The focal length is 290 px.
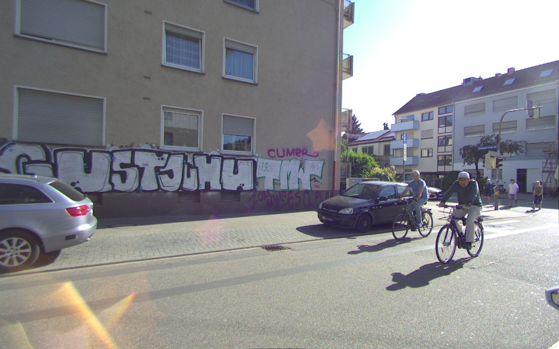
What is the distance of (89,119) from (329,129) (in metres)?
9.24

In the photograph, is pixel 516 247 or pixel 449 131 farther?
pixel 449 131

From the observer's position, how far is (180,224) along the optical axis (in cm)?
826

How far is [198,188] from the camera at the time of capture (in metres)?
10.3

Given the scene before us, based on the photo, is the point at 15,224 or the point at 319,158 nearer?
the point at 15,224

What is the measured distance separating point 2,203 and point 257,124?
813 centimetres

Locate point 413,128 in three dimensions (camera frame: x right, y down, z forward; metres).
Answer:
(21.35, -7.38, 46.29)

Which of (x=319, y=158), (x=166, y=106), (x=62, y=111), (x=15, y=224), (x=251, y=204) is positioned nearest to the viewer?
(x=15, y=224)

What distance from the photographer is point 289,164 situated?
1230 centimetres

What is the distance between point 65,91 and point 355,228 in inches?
365

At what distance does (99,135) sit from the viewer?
28.9 feet

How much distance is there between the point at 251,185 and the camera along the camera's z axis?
11.4m

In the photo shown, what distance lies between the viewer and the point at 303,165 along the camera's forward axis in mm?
12585

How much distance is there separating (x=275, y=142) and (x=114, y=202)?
618cm

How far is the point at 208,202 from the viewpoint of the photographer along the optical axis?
1051 cm

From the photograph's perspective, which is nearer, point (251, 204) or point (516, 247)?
point (516, 247)

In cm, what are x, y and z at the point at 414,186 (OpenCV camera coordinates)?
(364, 25, 786)

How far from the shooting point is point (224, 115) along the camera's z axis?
35.5ft

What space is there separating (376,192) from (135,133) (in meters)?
7.85

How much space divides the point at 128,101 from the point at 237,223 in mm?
5139

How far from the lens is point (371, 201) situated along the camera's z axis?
857 cm

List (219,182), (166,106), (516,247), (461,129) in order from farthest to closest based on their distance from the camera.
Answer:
(461,129), (219,182), (166,106), (516,247)

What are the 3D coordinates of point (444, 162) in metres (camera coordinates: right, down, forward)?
(23.91, -2.03, 42.21)
